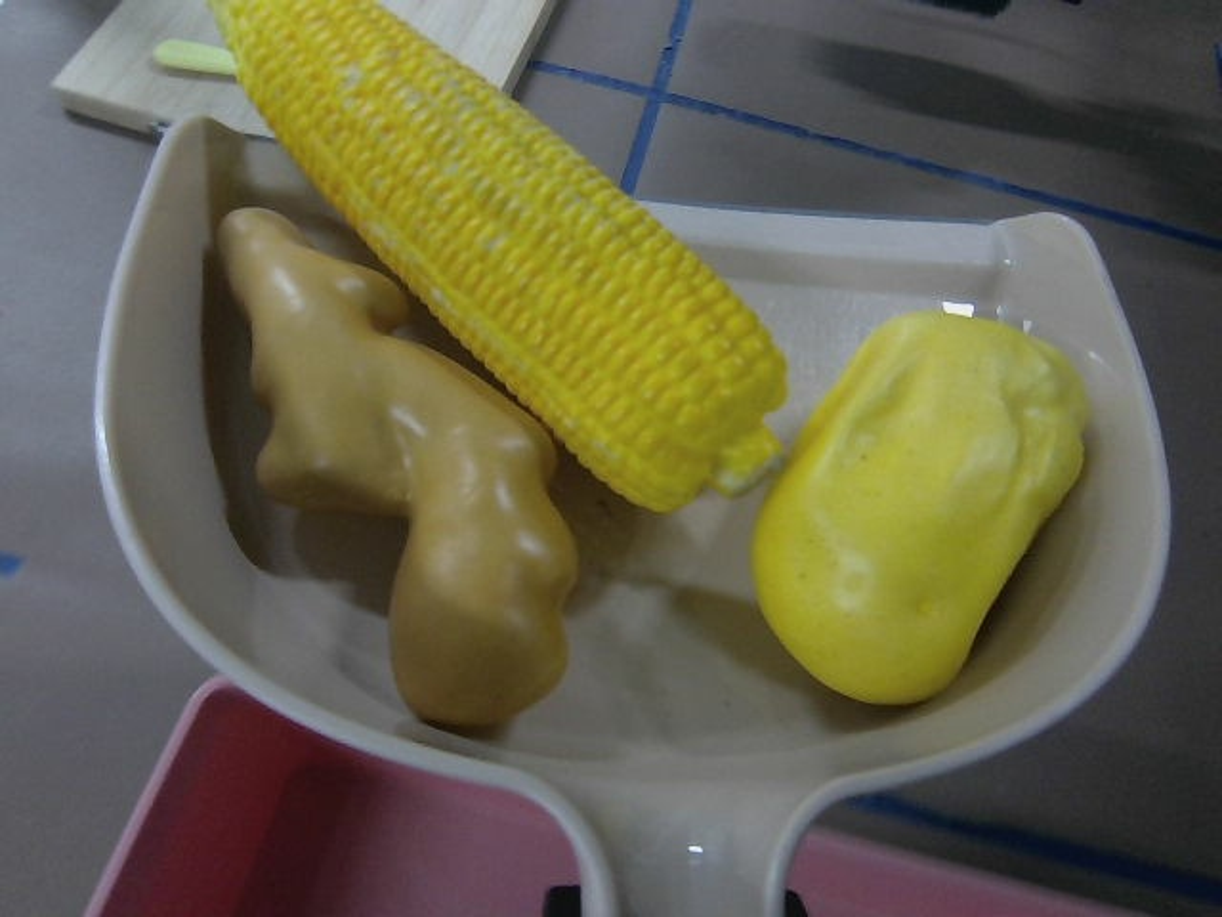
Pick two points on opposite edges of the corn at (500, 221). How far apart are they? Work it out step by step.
Real span ≈ 4.7 cm
Edge pixels: (421, 301), (574, 149)
Span in the image = sqrt((574 - 421)^2 + (301 - 149)^2) = 216 px
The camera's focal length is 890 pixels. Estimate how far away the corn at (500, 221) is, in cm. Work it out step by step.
Distance = focal length * real span / span in the image = 890 * 4.7 / 216 = 19.4 cm
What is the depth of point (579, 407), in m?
0.181
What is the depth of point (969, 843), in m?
0.379
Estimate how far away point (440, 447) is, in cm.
17.7
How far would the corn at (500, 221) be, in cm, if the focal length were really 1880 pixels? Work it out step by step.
Distance = focal length * real span / span in the image = 1880 * 4.7 / 216 = 40.9 cm
